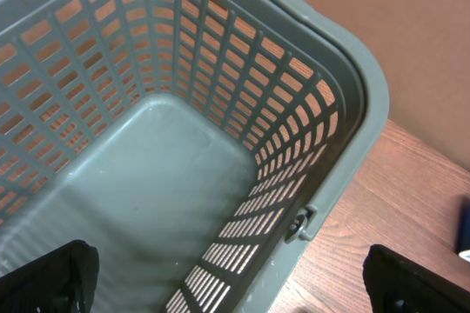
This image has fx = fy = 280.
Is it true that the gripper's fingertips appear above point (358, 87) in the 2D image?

no

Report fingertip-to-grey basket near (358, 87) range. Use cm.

19

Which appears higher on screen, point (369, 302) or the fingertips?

the fingertips

